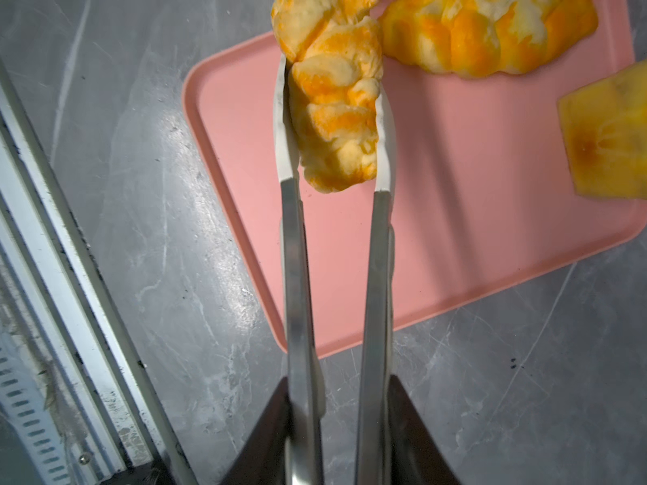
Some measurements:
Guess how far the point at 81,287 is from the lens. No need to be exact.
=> About 28 centimetres
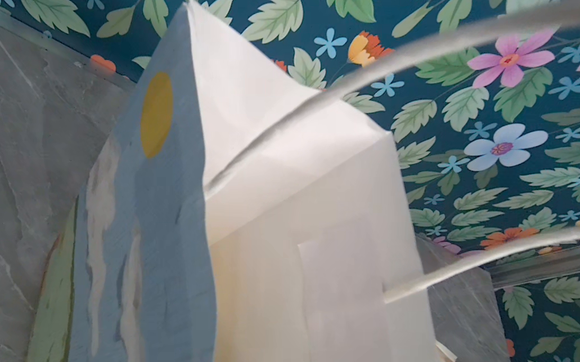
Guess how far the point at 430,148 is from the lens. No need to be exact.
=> About 60 centimetres
